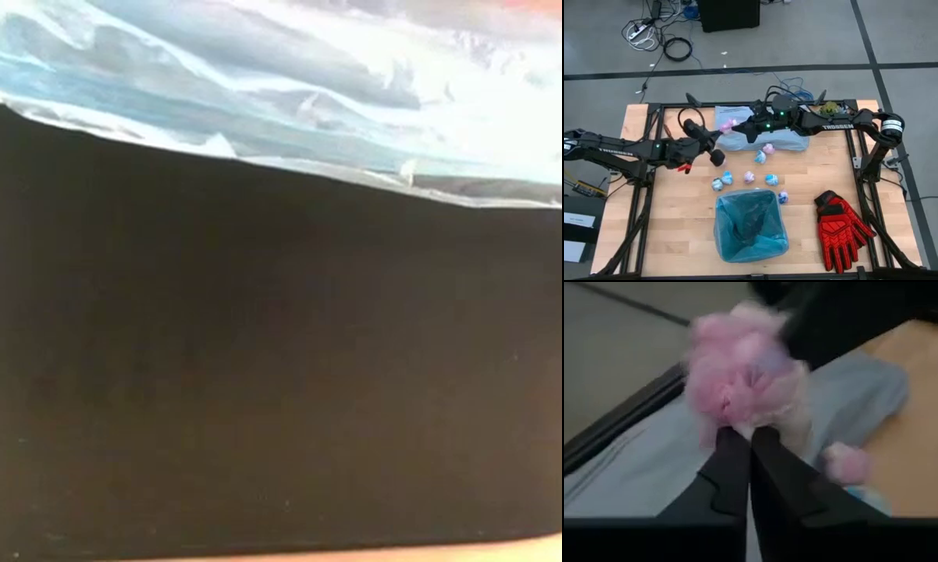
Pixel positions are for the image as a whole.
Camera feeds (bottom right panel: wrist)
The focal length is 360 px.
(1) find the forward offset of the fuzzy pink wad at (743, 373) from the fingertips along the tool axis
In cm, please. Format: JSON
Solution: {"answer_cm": 1.6}
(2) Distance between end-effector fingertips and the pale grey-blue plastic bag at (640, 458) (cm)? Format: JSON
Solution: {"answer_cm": 30.3}
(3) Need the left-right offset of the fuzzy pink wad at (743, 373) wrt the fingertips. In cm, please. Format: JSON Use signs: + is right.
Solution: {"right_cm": -0.2}
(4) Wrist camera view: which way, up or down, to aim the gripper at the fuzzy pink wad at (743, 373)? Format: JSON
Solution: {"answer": "up"}
